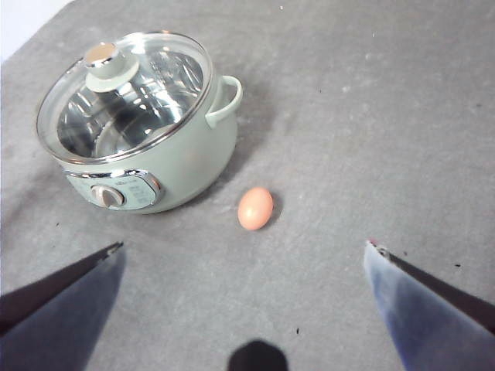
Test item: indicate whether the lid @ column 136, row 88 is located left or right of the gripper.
left
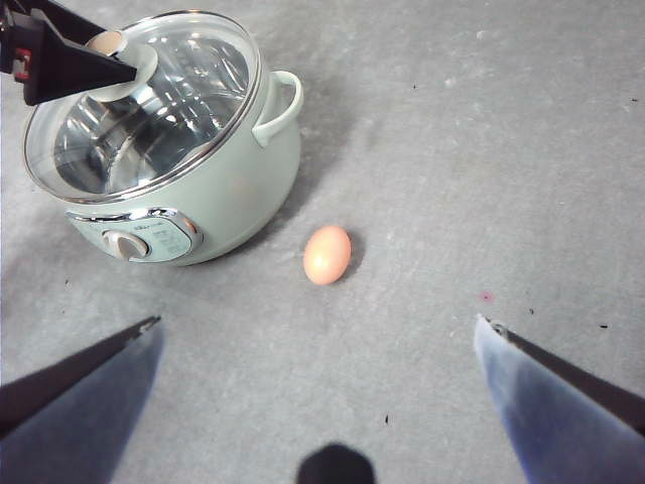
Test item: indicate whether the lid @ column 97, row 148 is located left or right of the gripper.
left
